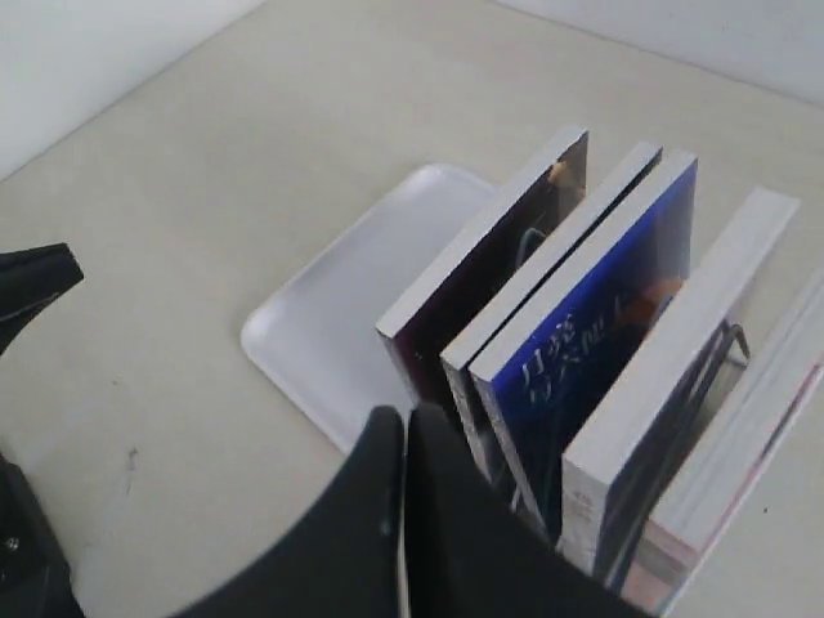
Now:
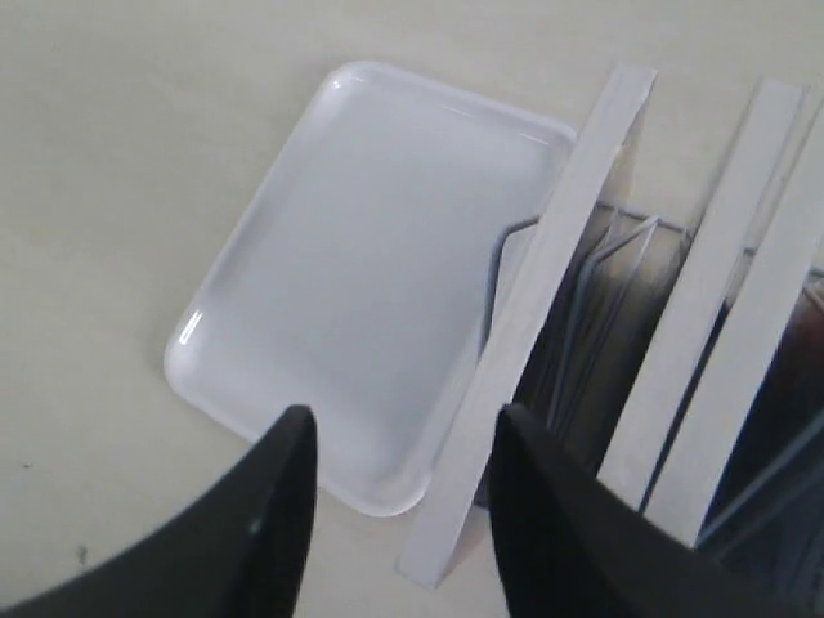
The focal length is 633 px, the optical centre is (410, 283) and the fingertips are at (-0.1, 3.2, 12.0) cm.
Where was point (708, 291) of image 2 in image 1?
[579, 226]
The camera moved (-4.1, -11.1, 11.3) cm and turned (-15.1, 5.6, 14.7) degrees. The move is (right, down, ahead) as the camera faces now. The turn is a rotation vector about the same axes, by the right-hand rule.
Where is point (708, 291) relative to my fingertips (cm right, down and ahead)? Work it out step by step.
In image 1: (579, 226)
Lens distortion: small
With the camera's turn undone = (579, 226) rotated by (15.1, -5.6, -14.7) degrees = (481, 18)
Parallax in y = 18 − 291 = -273 px
Pixels from centre = 18 − 283 = -265 px
Depth = (focal length × move down − pixels from centre × move ahead) ÷ parallax = (633 × (-11.1) − (-265) × 11.3) ÷ (-273) = (-7026.3 − (-2994.5)) ÷ (-273) = -4031.8 ÷ (-273) = 14.8 cm
Right of the camera = (x − centre x) × depth ÷ focal length = (708 − 410) × 14.8 ÷ 633 = 7.0 cm
Down from the camera = (y − centre y) × depth ÷ focal length = (291 − 283) × 14.8 ÷ 633 = 0.2 cm
Offset = (right, down, depth) − fingertips = (7.0, 0.2, 14.8) − (-0.1, 3.2, 12.0) = (7.1, -3.0, 2.8) cm
Between the fingers? no
